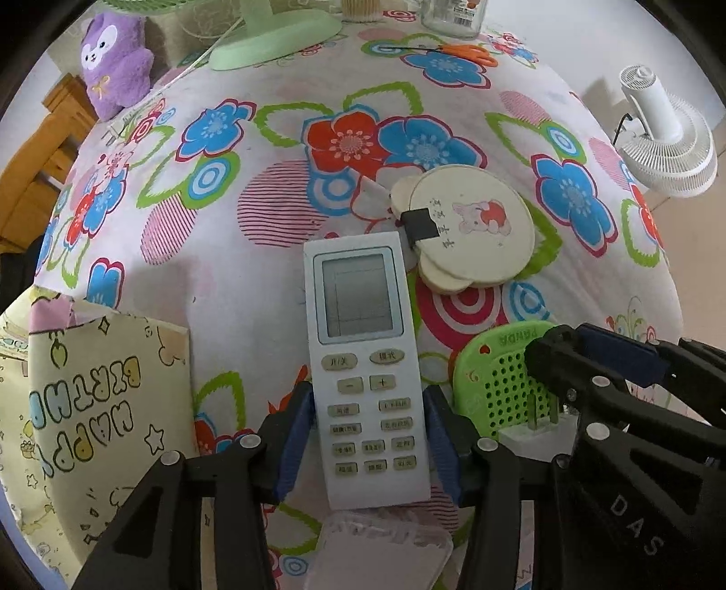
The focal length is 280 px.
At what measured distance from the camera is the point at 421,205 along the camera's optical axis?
0.132 m

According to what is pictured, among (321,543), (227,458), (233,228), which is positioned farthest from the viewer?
(233,228)

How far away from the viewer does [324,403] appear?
0.105m

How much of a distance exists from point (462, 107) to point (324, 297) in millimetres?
184

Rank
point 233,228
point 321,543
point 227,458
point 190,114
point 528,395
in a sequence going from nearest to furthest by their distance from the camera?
point 227,458 < point 321,543 < point 528,395 < point 233,228 < point 190,114

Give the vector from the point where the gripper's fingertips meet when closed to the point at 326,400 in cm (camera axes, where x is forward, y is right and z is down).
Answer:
(-2.5, -1.5, -0.2)

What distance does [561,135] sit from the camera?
0.511 feet

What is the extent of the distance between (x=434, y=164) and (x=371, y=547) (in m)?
0.199

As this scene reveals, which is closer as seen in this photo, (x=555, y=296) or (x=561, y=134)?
(x=555, y=296)

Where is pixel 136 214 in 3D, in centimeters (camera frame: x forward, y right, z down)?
(15.2, -17.9, -8.0)

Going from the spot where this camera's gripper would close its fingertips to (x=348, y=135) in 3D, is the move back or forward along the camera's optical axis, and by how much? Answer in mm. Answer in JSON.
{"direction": "forward", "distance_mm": 24}

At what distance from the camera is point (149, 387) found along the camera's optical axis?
9.1 centimetres

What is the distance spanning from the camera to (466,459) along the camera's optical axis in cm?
6.9

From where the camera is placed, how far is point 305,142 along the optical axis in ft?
0.507

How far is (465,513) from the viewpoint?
11.0 cm

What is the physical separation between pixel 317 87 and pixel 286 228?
0.469 ft

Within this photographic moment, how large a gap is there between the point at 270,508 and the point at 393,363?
0.328ft

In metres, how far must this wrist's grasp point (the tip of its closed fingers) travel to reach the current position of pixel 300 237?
0.085

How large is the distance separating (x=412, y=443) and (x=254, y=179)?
0.554 ft

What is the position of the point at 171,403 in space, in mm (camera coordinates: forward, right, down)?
(104, -92, 41)

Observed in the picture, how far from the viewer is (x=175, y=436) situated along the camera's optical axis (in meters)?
0.100

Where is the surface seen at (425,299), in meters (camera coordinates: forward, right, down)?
(0.132, 0.029, -0.008)

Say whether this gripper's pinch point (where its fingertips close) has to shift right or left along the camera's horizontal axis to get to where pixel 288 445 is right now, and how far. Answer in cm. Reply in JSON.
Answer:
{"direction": "left", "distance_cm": 2.4}

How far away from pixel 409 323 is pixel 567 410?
0.090 meters

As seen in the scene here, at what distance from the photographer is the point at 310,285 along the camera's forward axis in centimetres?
11.6

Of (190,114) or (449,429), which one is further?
(190,114)

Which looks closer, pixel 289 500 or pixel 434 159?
pixel 289 500
